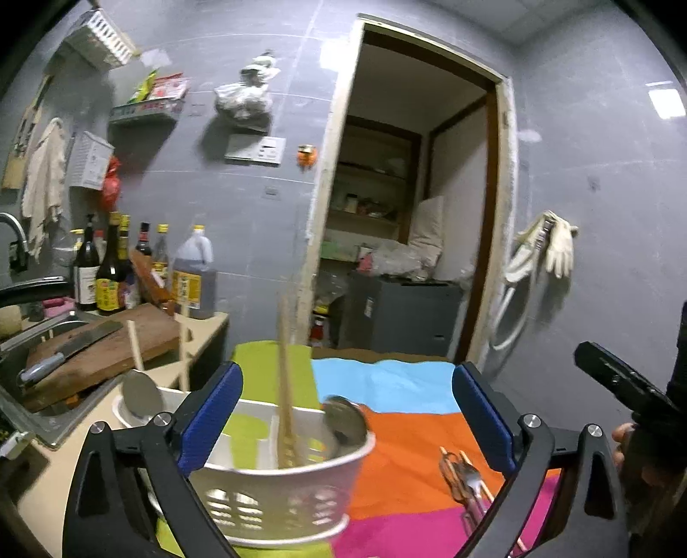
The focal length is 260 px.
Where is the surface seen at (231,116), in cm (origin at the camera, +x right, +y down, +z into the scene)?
(-32.0, -48.7, 57.5)

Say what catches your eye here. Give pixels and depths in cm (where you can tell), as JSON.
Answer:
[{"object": "white utensil caddy", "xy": [275, 494], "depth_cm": 12.1}, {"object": "worktop", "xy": [412, 451], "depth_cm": 30.0}, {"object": "metal spoon", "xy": [346, 419], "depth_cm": 17.0}, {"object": "cleaver", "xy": [69, 350]}, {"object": "cutting board", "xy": [112, 352]}]

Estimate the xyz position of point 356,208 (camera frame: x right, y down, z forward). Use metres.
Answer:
(0.090, -0.652, 2.055)

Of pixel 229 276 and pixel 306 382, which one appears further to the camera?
pixel 229 276

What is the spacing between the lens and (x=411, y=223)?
6.613ft

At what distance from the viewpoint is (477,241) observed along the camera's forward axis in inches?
49.64

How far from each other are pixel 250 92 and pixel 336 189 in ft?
4.860

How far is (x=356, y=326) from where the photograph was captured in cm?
146.2

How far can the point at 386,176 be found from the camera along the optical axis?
2.016 m

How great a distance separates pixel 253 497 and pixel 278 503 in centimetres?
1.8

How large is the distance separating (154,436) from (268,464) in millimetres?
167

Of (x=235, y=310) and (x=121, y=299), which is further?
(x=235, y=310)

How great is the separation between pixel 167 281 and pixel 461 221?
4.894ft

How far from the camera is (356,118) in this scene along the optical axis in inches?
73.07

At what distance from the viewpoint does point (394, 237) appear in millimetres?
2147

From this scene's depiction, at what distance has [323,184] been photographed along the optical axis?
2.456 feet

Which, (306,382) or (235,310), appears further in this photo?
(235,310)

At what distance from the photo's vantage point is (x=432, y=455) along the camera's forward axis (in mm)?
294
